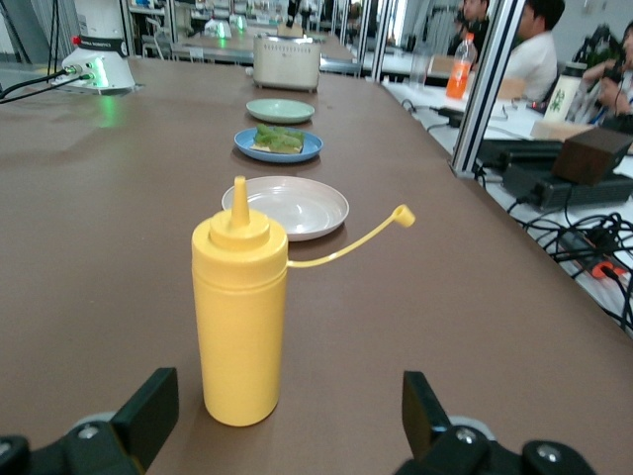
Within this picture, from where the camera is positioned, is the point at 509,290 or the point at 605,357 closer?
the point at 605,357

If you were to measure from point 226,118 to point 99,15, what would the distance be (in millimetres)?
499

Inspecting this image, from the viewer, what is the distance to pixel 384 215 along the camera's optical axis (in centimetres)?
64.6

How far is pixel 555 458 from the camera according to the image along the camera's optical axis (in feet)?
0.303

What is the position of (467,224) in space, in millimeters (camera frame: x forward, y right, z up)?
(651, 253, 26)

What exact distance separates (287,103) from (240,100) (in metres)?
0.172

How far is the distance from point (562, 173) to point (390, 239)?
0.424 meters

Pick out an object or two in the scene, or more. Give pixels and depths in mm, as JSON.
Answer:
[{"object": "yellow squeeze bottle", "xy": [240, 316], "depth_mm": 244}]

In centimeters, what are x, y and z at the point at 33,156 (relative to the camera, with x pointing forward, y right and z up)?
(71.3, -53.8, 15.5)

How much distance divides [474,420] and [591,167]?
600 millimetres

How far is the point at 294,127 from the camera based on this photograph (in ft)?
3.428

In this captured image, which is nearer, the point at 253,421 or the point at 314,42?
the point at 253,421

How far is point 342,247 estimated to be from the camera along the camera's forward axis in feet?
1.795

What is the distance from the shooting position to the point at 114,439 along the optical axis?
4.13 inches

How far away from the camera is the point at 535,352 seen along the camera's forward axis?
40.8cm

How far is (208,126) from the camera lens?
0.974 meters

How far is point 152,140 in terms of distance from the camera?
84.9 centimetres
